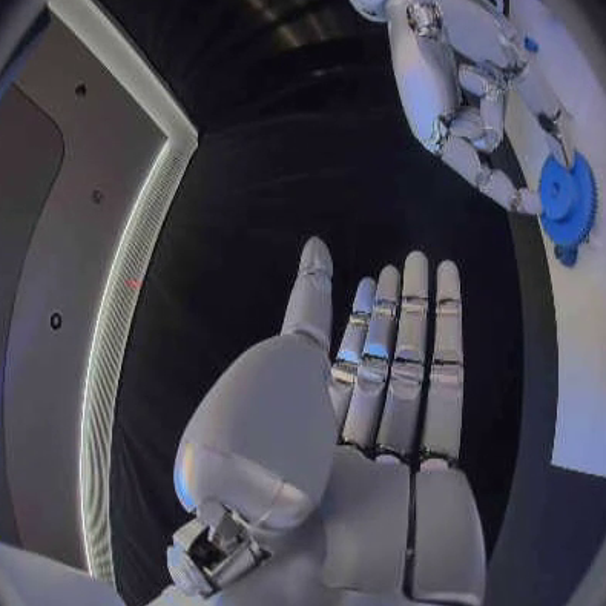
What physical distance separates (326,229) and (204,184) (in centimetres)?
99.3

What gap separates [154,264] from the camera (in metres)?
1.275

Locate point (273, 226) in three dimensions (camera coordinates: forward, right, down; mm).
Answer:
(859, -125, -264)

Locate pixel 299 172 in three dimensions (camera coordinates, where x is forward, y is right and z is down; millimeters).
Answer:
(890, -13, -484)

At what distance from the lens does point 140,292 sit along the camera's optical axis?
127.4cm

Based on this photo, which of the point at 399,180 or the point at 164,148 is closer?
the point at 399,180

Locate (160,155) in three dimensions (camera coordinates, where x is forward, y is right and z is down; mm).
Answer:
(1363, -1206, -1035)

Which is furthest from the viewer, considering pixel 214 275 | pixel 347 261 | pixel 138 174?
pixel 138 174

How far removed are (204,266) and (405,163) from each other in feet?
3.272

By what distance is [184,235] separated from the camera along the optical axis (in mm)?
1166

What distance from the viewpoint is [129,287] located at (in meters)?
1.265

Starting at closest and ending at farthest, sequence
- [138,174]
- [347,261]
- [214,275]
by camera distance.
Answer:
[347,261]
[214,275]
[138,174]

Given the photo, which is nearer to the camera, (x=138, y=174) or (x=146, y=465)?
(x=146, y=465)

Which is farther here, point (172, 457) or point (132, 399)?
point (132, 399)

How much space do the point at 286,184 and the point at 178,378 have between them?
2.932ft

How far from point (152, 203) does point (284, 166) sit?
1.202 metres

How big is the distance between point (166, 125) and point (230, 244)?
1.370m

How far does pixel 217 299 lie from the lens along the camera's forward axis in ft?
2.899

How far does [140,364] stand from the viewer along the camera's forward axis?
1038mm

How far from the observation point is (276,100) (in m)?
1.123

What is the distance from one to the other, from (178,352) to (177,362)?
44mm

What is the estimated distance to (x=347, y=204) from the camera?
0.747m

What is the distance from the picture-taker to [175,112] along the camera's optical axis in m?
1.347
